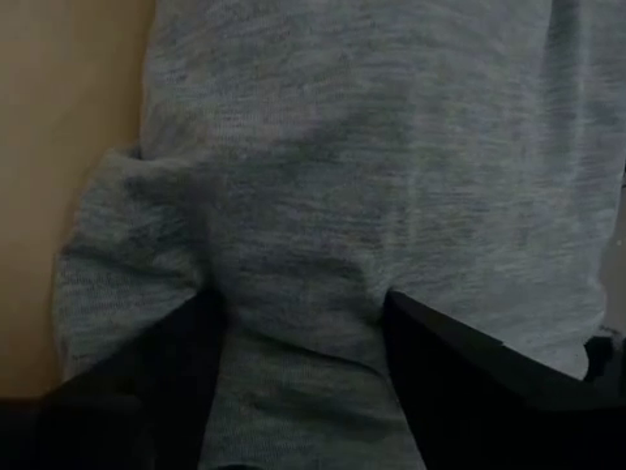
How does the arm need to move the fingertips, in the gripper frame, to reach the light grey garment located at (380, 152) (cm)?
1.6 cm to the right, 4.1 cm up, 0.0 cm forward.
